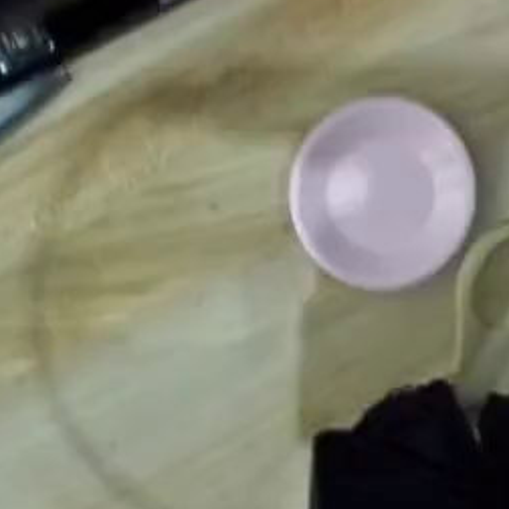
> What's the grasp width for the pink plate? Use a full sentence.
The physical width of the pink plate comes out to 79 millimetres.
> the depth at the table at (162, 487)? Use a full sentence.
Measured from the camera, the table is 348 millimetres away.
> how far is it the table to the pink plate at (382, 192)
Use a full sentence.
From the table to the pink plate it is 169 millimetres.
